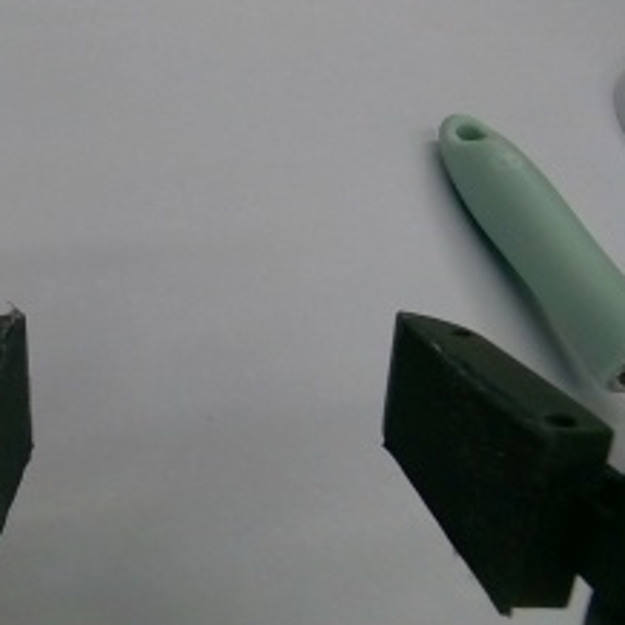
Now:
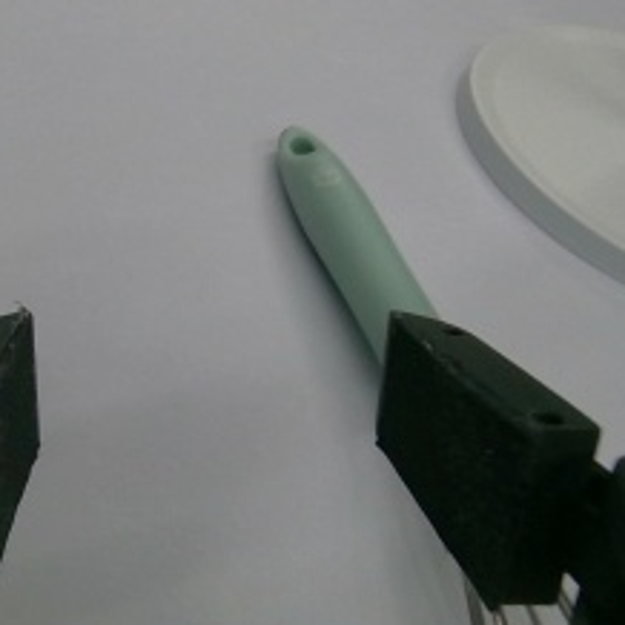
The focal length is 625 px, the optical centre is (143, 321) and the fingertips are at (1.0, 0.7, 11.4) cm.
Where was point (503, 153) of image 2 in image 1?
out of view
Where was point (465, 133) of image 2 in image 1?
out of view
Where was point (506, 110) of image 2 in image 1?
out of view
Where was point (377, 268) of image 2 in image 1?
[568, 256]
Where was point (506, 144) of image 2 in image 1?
out of view
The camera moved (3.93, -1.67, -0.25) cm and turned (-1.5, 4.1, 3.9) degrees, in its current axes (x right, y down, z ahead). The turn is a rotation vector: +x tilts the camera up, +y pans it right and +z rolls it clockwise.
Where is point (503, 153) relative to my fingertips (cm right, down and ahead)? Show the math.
In image 1: out of view, so can't triangulate
Estimated depth ≈ 26.9 cm
Right of the camera = (x − centre x) × depth / focal length = (503 − 143) × 26.9 / 625 = 15.5 cm
Down from the camera = (y − centre y) × depth / focal length = (153 − 321) × 26.9 / 625 = -7.2 cm
Offset = (right, down, depth) − fingertips = (15.5, -7.2, 26.9) − (1.0, 0.7, 11.4) = (14.5, -7.9, 15.5) cm
Is that point where the fingertips would close? no
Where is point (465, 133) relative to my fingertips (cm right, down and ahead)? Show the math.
In image 1: out of view, so can't triangulate
Estimated depth ≈ 28.9 cm
Right of the camera ≈ 15.0 cm
Down from the camera ≈ -8.8 cm
Offset = (right, down, depth) − fingertips = (15.0, -8.8, 28.9) − (1.0, 0.7, 11.4) = (14.0, -9.5, 17.5) cm
Is that point where the fingertips would close? no
